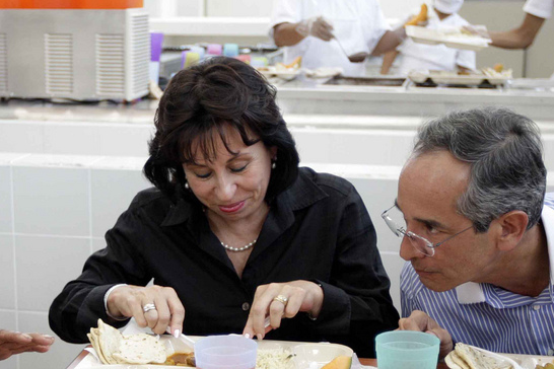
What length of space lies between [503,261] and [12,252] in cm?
140

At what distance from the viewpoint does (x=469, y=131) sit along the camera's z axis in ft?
5.39

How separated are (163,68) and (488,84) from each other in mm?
1627

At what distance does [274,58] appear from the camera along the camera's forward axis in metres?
5.54

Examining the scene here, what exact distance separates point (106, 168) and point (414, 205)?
3.38 ft

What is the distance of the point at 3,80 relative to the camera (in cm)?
358

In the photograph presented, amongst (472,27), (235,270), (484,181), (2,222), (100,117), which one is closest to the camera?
(484,181)

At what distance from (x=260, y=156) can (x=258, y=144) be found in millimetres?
29

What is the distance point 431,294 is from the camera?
1.88 meters

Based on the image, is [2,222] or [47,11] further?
[47,11]

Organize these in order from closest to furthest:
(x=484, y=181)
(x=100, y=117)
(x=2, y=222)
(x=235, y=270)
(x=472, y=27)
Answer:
(x=484, y=181) → (x=235, y=270) → (x=2, y=222) → (x=100, y=117) → (x=472, y=27)

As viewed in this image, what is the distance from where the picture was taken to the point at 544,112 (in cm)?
346

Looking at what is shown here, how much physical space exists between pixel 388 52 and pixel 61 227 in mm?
3328

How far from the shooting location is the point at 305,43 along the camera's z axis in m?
4.95

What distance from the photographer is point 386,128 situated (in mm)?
3257

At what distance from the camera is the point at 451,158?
5.33 feet

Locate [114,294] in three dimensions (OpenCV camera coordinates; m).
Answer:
(-0.32, 0.21, 1.71)

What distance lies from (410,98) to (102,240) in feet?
5.09

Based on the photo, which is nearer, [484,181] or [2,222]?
[484,181]

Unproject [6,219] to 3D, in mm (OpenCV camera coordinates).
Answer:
(-765, 97, 2459)

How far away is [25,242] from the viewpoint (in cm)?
247

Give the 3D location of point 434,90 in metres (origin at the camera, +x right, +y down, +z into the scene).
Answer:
(0.61, -0.36, 3.59)
